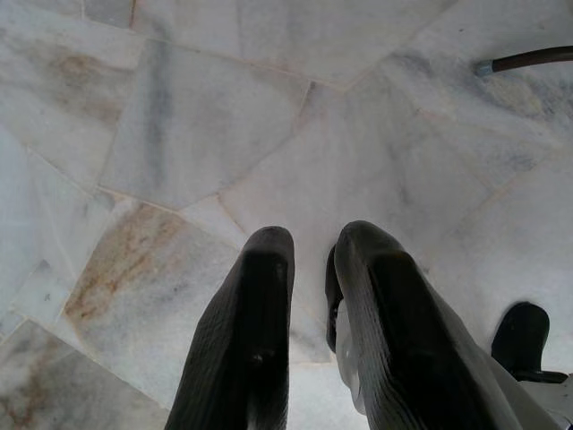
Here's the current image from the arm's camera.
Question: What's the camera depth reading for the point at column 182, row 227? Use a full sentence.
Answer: The depth of the point at column 182, row 227 is 70.7cm.

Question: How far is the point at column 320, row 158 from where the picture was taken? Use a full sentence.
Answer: The distance from the camera to the point at column 320, row 158 is 69.0cm.

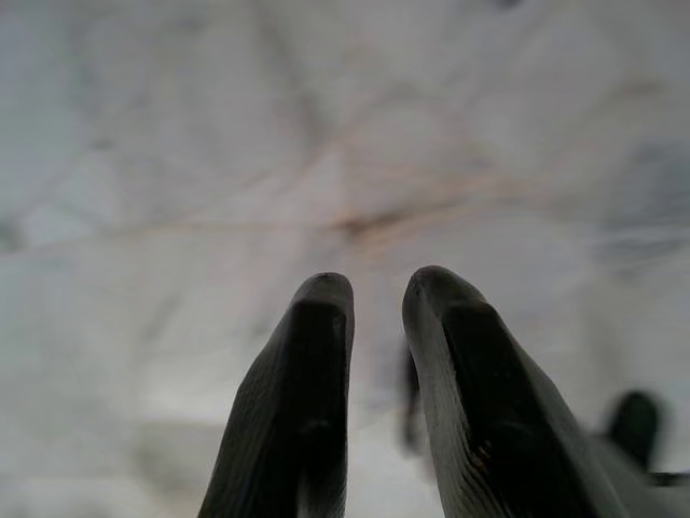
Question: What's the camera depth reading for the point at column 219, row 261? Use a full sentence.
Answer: The depth of the point at column 219, row 261 is 79.6cm.

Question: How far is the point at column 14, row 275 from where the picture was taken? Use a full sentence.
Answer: The distance from the camera to the point at column 14, row 275 is 84.6cm.

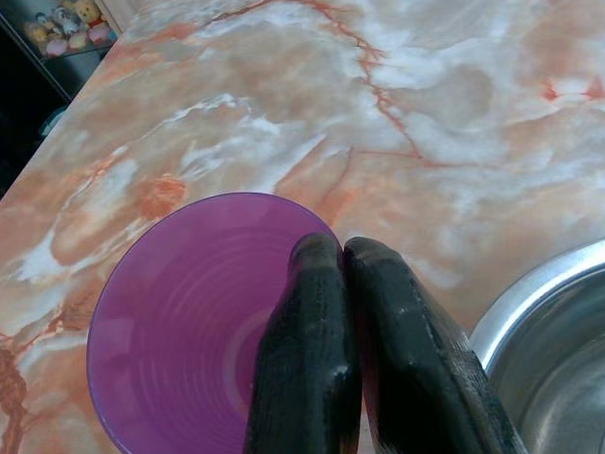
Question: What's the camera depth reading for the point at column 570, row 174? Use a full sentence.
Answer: The depth of the point at column 570, row 174 is 19.6cm.

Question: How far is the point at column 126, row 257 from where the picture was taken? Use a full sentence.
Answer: The distance from the camera to the point at column 126, row 257 is 13.2cm.

